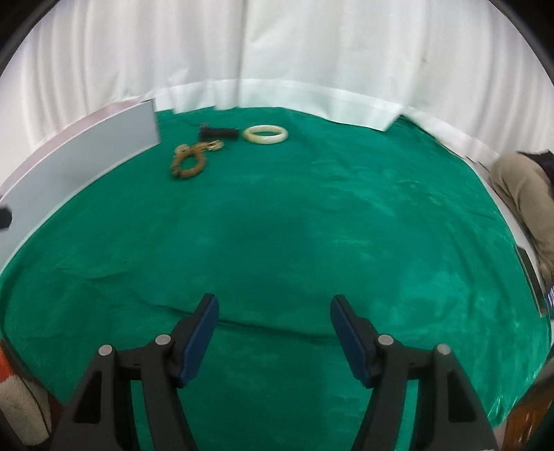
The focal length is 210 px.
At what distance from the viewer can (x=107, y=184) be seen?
24.5 cm

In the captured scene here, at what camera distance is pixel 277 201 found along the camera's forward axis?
0.215m

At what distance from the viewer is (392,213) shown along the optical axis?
21.1 cm

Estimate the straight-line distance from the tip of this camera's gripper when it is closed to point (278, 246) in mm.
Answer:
55

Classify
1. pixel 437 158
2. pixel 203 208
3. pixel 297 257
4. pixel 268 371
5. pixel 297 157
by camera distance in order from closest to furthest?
pixel 268 371 → pixel 297 257 → pixel 203 208 → pixel 297 157 → pixel 437 158

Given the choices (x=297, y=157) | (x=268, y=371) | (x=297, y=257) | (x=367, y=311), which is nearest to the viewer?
(x=268, y=371)

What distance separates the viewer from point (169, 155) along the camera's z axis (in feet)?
0.954

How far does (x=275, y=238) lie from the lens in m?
0.181

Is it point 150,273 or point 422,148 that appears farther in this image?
point 422,148

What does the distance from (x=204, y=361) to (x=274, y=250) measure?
0.331 ft

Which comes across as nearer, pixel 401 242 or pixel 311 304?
pixel 311 304

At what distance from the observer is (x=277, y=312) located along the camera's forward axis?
137 mm

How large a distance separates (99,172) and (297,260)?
34.2 centimetres

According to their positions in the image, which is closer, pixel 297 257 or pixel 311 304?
pixel 311 304

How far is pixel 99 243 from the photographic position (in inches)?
6.63

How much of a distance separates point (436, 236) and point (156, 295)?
280 millimetres

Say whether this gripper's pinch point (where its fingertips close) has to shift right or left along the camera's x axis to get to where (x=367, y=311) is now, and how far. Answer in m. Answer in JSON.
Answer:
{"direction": "right", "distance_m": 0.066}

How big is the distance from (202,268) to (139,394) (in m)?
0.109

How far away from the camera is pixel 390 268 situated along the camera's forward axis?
0.532 ft

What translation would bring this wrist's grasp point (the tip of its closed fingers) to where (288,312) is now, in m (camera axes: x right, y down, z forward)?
(0.009, 0.012, 0.008)

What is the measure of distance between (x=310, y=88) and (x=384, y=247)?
435 mm

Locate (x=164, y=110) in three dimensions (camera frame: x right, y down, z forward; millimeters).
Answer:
(-329, -384, 486)

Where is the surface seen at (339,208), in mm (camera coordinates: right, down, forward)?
(67, -32, 211)

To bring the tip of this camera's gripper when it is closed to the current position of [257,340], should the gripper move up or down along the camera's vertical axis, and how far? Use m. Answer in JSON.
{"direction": "down", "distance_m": 0.027}

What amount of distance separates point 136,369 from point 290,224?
6.52 inches

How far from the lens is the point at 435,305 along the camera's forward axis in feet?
0.444

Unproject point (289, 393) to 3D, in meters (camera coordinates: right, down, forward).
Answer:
(0.009, 0.090, 0.101)
